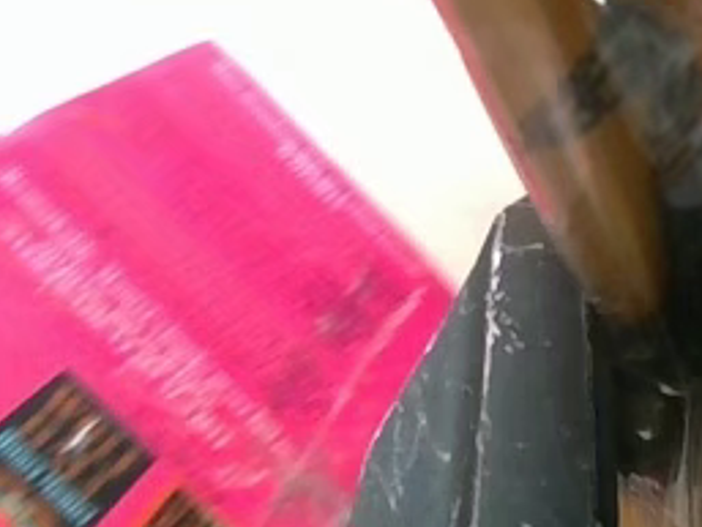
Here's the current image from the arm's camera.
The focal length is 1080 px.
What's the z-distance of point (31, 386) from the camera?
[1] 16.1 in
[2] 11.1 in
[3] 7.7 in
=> 2
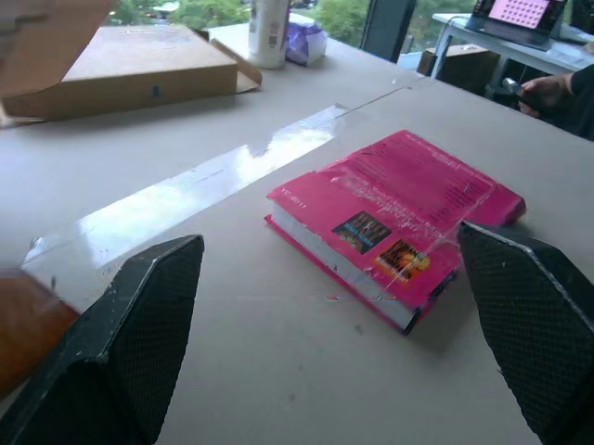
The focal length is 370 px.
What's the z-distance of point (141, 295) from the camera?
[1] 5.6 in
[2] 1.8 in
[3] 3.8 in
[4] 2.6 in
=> 4
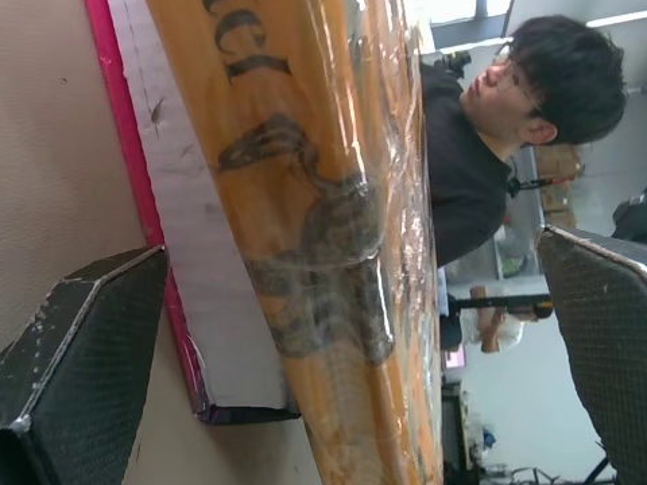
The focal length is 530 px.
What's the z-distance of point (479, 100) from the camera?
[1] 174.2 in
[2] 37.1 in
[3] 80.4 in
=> 2
